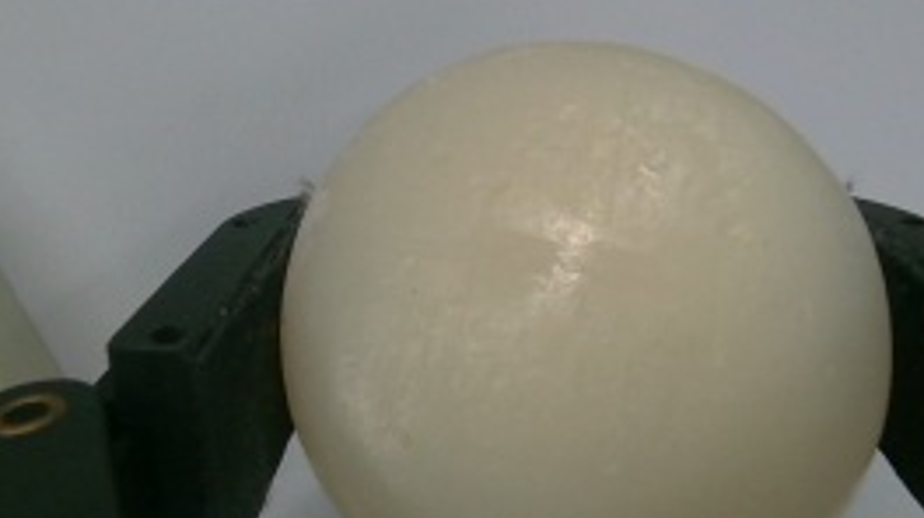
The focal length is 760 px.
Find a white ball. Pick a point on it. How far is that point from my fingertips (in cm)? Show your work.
Where the fingertips would meet: pixel (555, 253), depth ~ 11.4 cm
White ball: pixel (589, 341), depth ~ 6.8 cm
Ahead = object depth - fingertip depth = 6.8 - 11.4 = -4.6 cm
Right of the fingertips ~ -0.1 cm
Down from the fingertips ~ 0.5 cm
Total distance = sqrt(ahead**2 + right**2 + down**2) = sqrt((-4.6)**2 + (-0.1)**2 + 0.5**2) = 4.6 cm
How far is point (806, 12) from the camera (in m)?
0.214
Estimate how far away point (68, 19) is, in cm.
20.8
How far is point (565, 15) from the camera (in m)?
0.211
